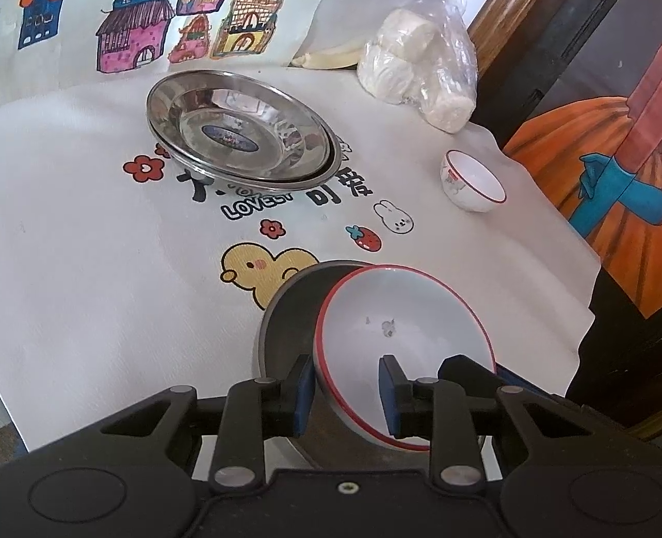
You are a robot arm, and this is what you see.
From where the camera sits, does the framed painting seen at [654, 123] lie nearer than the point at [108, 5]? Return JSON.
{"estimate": false}
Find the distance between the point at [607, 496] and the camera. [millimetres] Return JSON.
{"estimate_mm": 44}
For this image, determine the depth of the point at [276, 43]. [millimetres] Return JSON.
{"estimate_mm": 424}
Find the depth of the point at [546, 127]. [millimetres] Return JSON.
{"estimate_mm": 777}
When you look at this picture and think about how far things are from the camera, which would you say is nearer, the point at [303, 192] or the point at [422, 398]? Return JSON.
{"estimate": "point at [422, 398]"}
